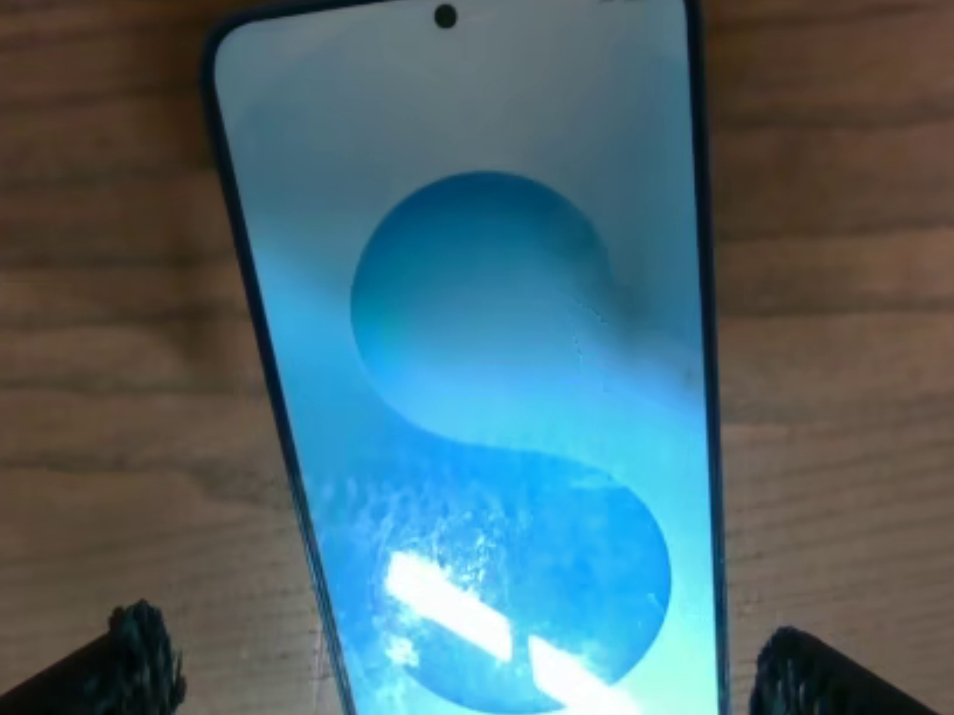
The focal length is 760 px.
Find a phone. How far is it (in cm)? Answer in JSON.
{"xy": [461, 146], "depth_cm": 11.5}
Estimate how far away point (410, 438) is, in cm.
12.9
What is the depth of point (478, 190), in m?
0.117
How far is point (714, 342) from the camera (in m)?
0.130
